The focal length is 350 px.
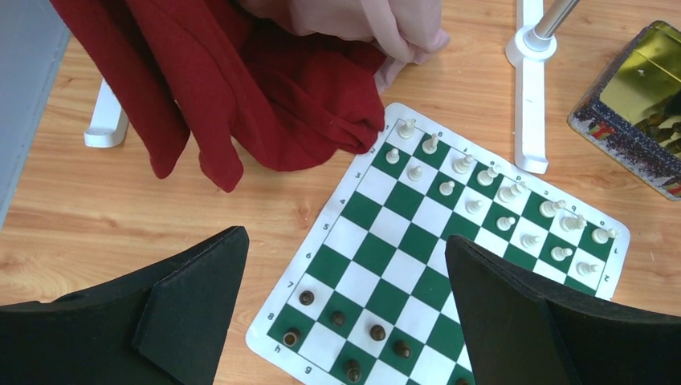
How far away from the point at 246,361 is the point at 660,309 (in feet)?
1.52

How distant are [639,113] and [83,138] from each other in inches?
27.83

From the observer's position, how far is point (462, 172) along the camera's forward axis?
1.374ft

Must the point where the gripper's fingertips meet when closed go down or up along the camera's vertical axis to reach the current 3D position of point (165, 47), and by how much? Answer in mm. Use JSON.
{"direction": "up", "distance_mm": 95}

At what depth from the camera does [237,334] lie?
356mm

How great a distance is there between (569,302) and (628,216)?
0.46 m

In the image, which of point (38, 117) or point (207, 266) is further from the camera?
point (38, 117)

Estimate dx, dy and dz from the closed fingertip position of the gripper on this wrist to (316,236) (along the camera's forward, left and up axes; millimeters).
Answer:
(239, 33, -26)

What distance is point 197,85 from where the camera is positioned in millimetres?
202

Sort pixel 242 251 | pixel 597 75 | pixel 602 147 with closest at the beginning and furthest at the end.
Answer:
pixel 242 251 → pixel 602 147 → pixel 597 75

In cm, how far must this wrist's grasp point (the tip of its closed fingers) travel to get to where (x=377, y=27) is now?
18.8

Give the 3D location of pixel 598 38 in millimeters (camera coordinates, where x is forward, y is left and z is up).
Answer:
(498, -366, 229)

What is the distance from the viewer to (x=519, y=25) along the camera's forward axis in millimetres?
478

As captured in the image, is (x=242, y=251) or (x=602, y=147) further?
(x=602, y=147)

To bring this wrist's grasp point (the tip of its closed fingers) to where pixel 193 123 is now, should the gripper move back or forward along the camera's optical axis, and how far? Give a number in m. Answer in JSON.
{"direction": "forward", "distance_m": 0.077}

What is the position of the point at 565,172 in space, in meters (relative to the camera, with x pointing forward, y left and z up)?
(0.433, -0.276, 0.030)

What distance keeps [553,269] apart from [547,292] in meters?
0.37

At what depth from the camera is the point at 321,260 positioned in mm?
381

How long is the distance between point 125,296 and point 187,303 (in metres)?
0.03

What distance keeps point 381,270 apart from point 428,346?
3.64 inches

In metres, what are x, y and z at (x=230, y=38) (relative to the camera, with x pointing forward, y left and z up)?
(0.375, 0.126, 0.171)

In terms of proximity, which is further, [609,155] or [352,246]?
[609,155]

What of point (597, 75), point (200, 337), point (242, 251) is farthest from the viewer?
point (597, 75)

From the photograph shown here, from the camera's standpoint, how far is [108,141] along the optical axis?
382 millimetres

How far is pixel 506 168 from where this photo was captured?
427 millimetres

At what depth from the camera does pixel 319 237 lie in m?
0.39

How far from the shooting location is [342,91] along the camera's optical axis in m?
0.38
